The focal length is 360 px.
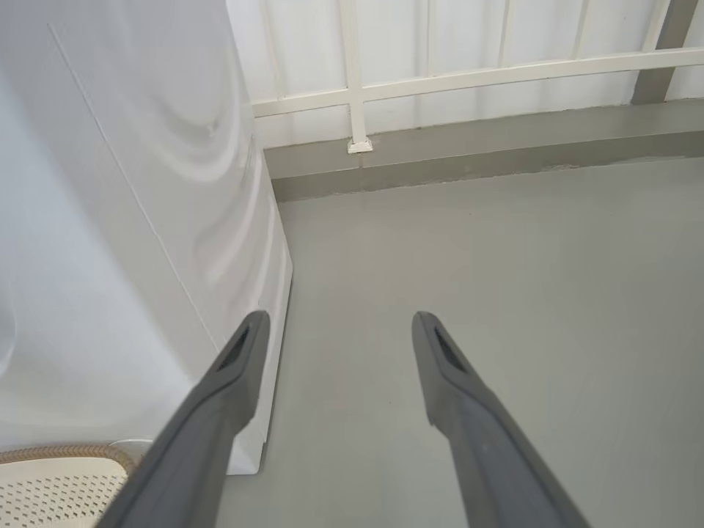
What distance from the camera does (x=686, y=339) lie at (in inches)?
20.76

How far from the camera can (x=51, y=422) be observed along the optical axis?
0.34m

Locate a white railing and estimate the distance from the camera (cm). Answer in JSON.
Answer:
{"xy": [518, 70], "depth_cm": 91.7}

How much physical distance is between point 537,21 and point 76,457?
1.22 metres

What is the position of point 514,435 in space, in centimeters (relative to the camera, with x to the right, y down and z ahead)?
(2.9, 3.1, 6.6)

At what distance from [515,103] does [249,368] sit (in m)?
1.21

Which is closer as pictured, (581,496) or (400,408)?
(581,496)

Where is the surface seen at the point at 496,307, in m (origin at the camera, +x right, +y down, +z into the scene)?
(0.237, 0.072, 0.611)

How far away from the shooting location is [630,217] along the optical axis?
749 millimetres

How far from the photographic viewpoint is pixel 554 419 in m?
0.46

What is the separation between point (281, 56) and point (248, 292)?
72.8cm

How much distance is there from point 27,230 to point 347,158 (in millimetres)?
829

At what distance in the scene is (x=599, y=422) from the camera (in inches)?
17.84

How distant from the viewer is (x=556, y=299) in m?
0.61

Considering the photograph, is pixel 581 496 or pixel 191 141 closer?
pixel 191 141

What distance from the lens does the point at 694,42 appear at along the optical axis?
0.93 metres

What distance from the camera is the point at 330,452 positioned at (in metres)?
0.46

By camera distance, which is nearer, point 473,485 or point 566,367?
point 473,485
